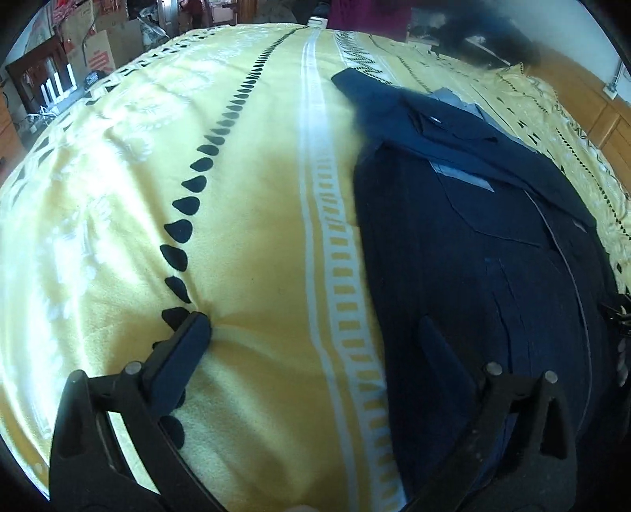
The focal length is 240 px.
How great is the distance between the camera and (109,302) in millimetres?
81

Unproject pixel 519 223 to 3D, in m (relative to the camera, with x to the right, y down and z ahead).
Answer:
(0.186, -0.024, 0.159)

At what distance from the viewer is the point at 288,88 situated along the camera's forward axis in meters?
0.24

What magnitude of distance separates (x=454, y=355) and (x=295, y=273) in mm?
77

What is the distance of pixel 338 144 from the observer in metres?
0.18

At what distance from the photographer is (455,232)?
5.45 inches

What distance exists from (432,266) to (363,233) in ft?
0.14

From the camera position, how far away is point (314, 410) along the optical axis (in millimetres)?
78

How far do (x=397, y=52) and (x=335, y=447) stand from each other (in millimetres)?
879

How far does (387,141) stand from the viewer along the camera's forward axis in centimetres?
17.6

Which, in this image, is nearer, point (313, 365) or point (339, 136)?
point (313, 365)

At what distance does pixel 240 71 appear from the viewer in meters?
0.27

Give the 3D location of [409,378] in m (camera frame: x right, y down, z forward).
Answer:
(0.045, 0.059, 0.095)

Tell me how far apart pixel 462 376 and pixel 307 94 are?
0.28m

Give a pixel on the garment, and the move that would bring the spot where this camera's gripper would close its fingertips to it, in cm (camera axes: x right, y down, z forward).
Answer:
(473, 256), offset (10.1, -3.1, -0.2)

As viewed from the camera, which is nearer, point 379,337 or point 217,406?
point 217,406

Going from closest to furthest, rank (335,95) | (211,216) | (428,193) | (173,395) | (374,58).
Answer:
(173,395) → (211,216) → (428,193) → (335,95) → (374,58)

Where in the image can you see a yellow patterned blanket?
(256, 196)

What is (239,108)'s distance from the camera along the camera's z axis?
196 millimetres
